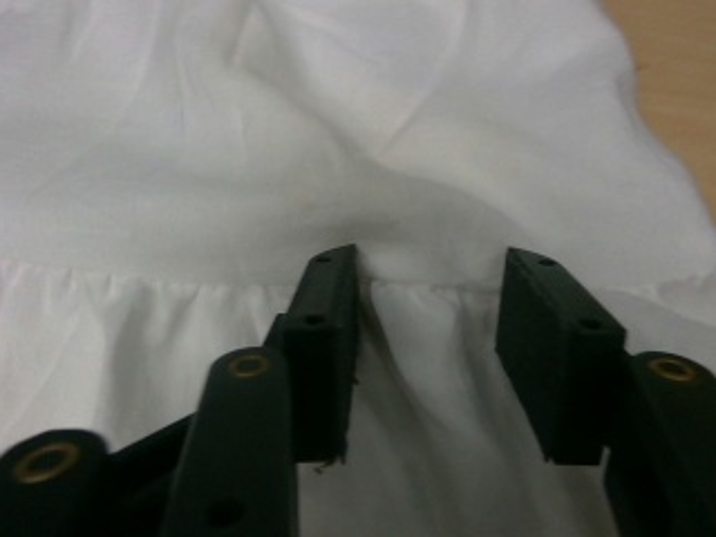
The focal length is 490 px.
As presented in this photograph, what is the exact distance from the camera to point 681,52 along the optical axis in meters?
0.153

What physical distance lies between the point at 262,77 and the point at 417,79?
0.051 metres

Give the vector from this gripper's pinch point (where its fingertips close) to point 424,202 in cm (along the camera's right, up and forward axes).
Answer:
(0.2, 2.3, 0.9)

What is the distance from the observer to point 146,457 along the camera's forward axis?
6.6 centimetres

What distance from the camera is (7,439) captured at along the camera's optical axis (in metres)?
0.099

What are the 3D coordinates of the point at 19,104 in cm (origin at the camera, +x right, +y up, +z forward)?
(-11.1, 5.4, 16.4)

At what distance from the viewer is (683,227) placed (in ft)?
0.350

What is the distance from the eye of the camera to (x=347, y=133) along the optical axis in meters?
0.148

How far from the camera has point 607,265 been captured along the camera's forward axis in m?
0.107

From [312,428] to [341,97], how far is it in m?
0.115

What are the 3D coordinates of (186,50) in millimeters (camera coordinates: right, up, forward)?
(-58, 75, 169)

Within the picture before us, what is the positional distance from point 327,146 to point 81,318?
0.077m

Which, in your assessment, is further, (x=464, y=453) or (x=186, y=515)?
(x=464, y=453)

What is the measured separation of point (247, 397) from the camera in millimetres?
64

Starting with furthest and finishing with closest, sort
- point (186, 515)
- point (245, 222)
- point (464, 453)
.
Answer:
point (245, 222) → point (464, 453) → point (186, 515)

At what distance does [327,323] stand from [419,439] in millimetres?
34

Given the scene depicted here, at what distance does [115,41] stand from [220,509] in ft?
0.578

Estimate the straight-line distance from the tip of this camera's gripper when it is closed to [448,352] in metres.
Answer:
0.018

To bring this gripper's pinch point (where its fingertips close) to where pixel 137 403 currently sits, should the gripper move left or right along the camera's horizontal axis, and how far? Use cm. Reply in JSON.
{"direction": "left", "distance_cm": 5.9}

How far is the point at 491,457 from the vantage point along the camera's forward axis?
0.291 feet

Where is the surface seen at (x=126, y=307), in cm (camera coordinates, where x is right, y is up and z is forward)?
(-5.3, -0.9, 11.4)

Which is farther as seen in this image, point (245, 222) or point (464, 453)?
point (245, 222)

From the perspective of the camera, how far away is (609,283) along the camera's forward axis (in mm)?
104

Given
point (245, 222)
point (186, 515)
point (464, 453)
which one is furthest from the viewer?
point (245, 222)

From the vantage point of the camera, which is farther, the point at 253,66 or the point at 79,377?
the point at 253,66

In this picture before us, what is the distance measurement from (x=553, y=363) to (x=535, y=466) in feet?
0.083

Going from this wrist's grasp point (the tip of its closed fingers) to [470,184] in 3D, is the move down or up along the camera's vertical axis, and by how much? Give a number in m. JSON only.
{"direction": "up", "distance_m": 0.028}
